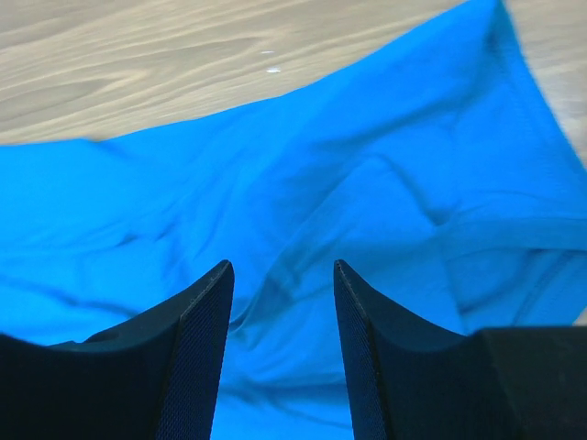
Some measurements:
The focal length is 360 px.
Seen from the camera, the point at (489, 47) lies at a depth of seventeen centimetres.
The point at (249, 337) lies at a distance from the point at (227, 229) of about seven centimetres.
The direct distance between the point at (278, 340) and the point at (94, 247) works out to fourteen centimetres.
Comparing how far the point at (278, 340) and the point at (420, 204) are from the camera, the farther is the point at (278, 340).
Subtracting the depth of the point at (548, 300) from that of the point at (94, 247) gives seven centimetres.
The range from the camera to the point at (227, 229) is twenty-two centimetres.
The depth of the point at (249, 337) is twenty-three centimetres.
